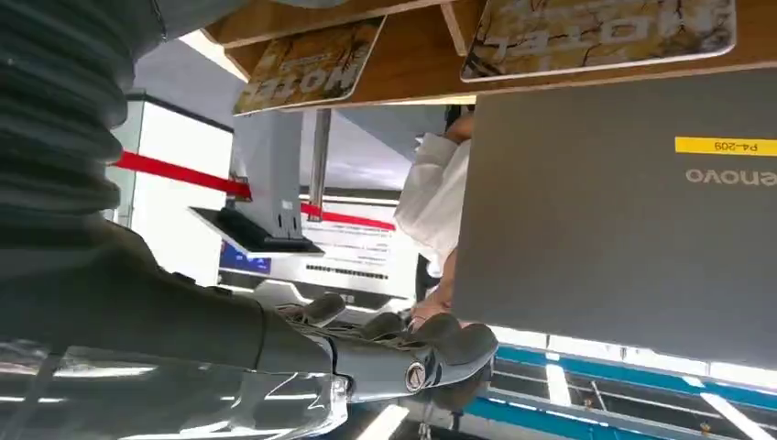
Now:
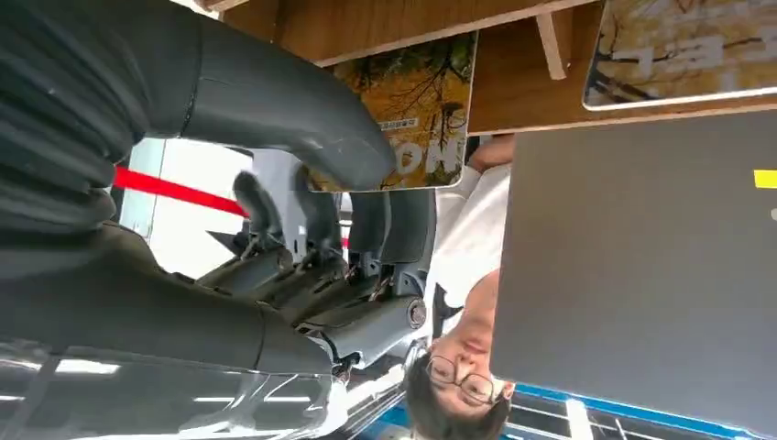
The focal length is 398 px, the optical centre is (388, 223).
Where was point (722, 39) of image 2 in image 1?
[548, 34]
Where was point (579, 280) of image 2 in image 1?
[524, 234]
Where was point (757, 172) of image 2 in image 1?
[678, 139]
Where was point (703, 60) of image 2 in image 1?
[535, 47]
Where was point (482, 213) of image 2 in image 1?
[459, 179]
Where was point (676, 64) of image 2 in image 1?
[519, 50]
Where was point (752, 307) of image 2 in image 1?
[665, 253]
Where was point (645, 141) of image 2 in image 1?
[586, 111]
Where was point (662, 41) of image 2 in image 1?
[515, 32]
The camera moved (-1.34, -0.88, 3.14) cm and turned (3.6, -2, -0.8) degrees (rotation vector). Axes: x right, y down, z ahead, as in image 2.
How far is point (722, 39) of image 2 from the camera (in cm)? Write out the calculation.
In image 1: (548, 34)
Lens distortion: small
Without the rotation = (548, 34) rotated by (-3.6, 2, 0.8) degrees = (562, 64)
Disparity in x = 562 - 722 = -160 px
Pixels from centre = 562 - 388 = 174 px
Depth = (focal length × move right - pixels from centre × move ahead) / disparity = (398 × (-1.34) - 174 × 3.14) / (-160) = (-533.32 - 546.36) / (-160) = -1079.68 / (-160) = 6.7 cm
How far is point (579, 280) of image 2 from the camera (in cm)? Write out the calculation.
In image 1: (524, 234)
Lens distortion: small
Without the rotation = (524, 234) rotated by (-3.6, 2, 0.8) degrees = (540, 261)
Disparity in x = 540 - 579 = -39 px
Pixels from centre = 540 - 388 = 152 px
Depth = (focal length × move right - pixels from centre × move ahead) / disparity = (398 × (-1.34) - 152 × 3.14) / (-39) = (-533.32 - 477.28) / (-39) = -1010.6 / (-39) = 25.9 cm
